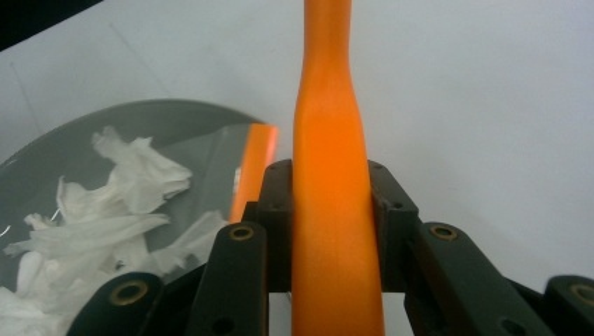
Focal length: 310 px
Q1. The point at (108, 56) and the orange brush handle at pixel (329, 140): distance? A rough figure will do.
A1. 26 cm or so.

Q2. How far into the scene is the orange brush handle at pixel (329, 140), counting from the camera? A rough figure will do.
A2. 9 cm, roughly.

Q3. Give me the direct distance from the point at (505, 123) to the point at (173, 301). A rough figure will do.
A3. Around 19 cm.

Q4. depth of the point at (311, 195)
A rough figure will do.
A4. Close to 9 cm.

